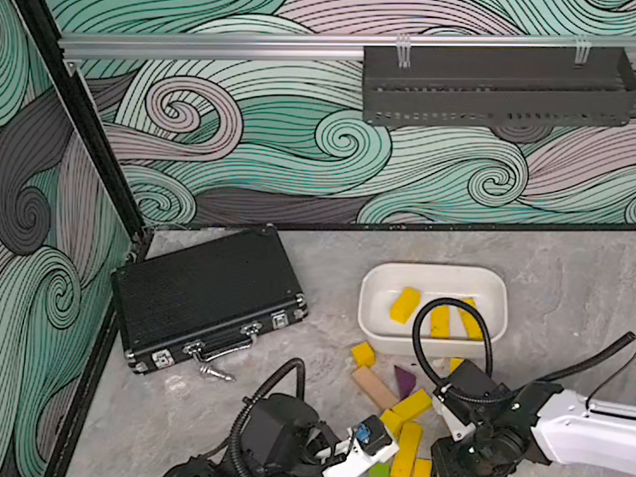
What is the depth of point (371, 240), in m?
1.226
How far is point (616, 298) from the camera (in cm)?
112.7
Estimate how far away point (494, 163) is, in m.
1.182
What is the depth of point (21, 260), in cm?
91.7
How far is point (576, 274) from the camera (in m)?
1.170
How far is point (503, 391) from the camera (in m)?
0.729
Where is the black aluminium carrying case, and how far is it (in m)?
(172, 304), 1.040 m
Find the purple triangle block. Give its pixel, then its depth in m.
(405, 381), 0.995 m
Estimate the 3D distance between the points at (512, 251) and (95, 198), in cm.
78.0
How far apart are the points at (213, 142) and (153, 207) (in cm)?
22.2
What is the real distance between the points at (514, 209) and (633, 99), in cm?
39.3
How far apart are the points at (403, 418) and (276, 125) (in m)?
0.559
